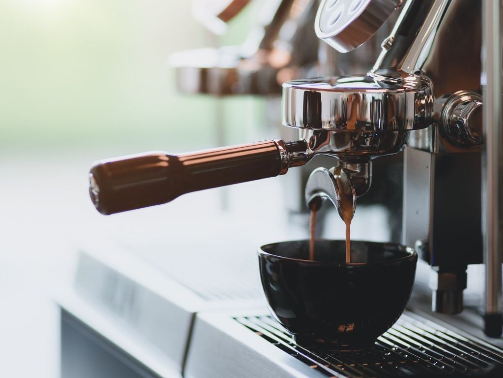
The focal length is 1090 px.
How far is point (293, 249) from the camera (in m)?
0.69
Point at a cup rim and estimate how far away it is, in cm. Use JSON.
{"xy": [335, 263], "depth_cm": 61.8}
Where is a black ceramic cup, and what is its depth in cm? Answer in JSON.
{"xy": [337, 290], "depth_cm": 61.9}
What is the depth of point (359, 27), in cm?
62.3
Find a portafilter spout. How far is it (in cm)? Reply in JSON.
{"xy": [338, 186], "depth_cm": 63.6}
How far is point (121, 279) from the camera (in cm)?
84.7
